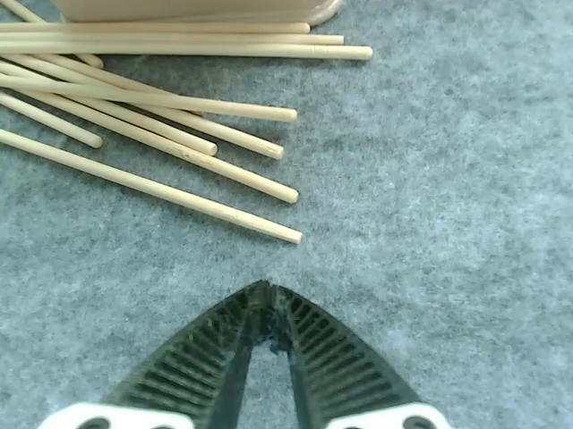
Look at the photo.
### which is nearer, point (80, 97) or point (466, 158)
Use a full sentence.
Checking point (80, 97) against point (466, 158), the one with less depth is point (466, 158).

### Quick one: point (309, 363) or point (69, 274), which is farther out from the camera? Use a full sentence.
In this photo, of point (69, 274) and point (309, 363), the more distant one is point (69, 274).

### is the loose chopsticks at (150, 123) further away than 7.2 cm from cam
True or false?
True.

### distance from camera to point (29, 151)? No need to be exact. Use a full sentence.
The distance between the lens and point (29, 151) is 18 cm.

